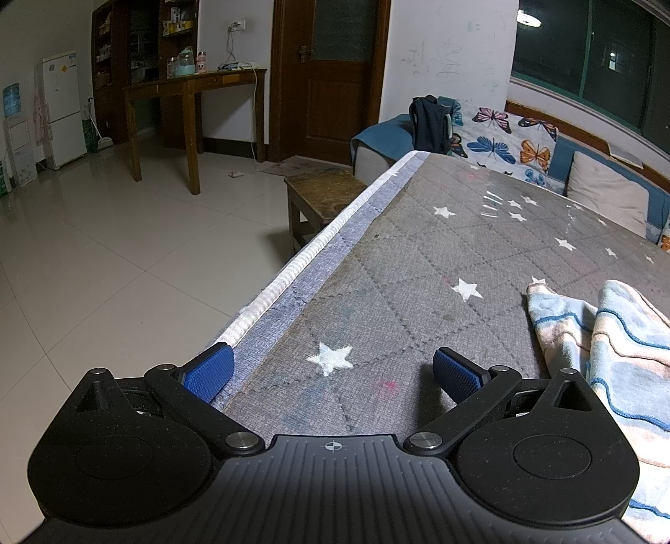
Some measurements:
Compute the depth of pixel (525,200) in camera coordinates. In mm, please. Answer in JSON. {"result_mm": 376}
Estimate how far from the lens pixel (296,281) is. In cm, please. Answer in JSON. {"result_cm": 20.3}
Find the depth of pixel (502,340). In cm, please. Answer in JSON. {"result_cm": 17.1}
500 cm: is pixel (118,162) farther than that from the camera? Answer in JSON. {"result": false}
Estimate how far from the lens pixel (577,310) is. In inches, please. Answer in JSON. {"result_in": 7.1}
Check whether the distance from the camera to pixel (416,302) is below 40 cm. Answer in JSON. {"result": true}
